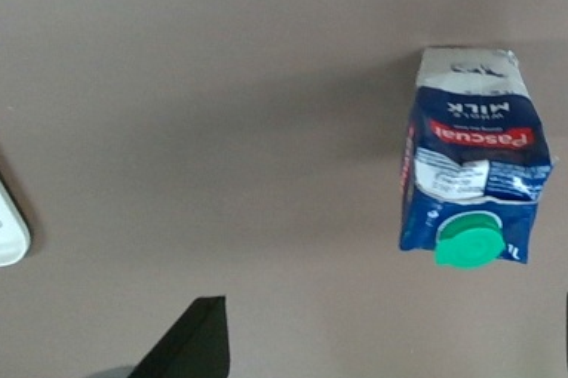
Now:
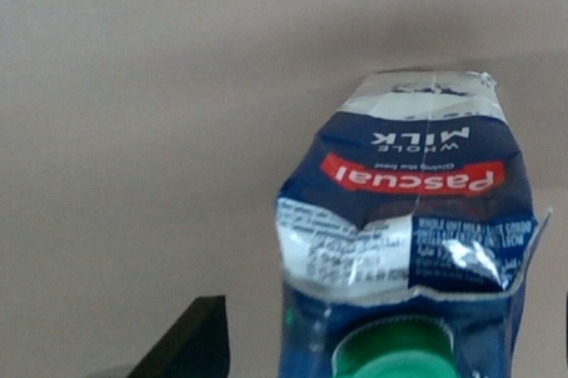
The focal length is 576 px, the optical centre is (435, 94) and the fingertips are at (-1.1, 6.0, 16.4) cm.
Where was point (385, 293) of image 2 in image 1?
[472, 198]
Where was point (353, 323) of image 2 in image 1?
[453, 213]
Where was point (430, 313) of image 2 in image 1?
[493, 210]
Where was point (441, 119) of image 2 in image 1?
[489, 95]
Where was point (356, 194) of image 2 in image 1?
[449, 144]
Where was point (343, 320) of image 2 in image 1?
[448, 211]
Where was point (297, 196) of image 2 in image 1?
[427, 147]
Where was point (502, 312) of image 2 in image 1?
[529, 211]
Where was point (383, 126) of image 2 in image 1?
[452, 98]
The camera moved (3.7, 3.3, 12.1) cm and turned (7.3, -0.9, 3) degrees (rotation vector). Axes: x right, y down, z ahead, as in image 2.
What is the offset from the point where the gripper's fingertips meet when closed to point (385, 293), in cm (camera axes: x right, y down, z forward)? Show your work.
In image 1: (472, 198)
Lens distortion: small
Without the rotation = (472, 198) rotated by (-7.3, 0.9, -3) degrees = (490, 274)
Parallax in x = 490 - 385 = 105 px
Pixels from centre = 490 - 435 = 55 px
Depth = (focal length * move right - pixels from centre * move ahead) / parallax = (576 * 3.7 - 55 * 12.1) / 105 = (2131.2 - 665.5) / 105 = 1465.7 / 105 = 14.0 cm
Right of the camera = (x - centre x) * depth / focal length = (385 - 435) * 14.0 / 576 = -1.2 cm
Down from the camera = (y - centre y) * depth / focal length = (293 - 94) * 14.0 / 576 = 4.8 cm
Offset = (right, down, depth) - fingertips = (-1.2, 4.8, 14.0) - (-1.1, 6.0, 16.4) = (-0.1, -1.2, -2.4) cm
Between the fingers? maybe
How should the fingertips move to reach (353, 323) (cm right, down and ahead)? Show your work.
In image 1: (453, 213)
Lens distortion: small
Without the rotation = (453, 213) rotated by (-7.3, 0.9, -3) degrees = (471, 291)
Parallax in x = 471 - 353 = 118 px
Pixels from centre = 471 - 435 = 36 px
Depth = (focal length * move right - pixels from centre * move ahead) / parallax = (576 * 3.7 - 36 * 12.1) / 118 = (2131.2 - 435.6) / 118 = 1695.6 / 118 = 14.4 cm
Right of the camera = (x - centre x) * depth / focal length = (353 - 435) * 14.4 / 576 = -2.0 cm
Down from the camera = (y - centre y) * depth / focal length = (323 - 94) * 14.4 / 576 = 5.7 cm
Offset = (right, down, depth) - fingertips = (-2.0, 5.7, 14.4) - (-1.1, 6.0, 16.4) = (-0.9, -0.3, -2.0) cm
Between the fingers? yes
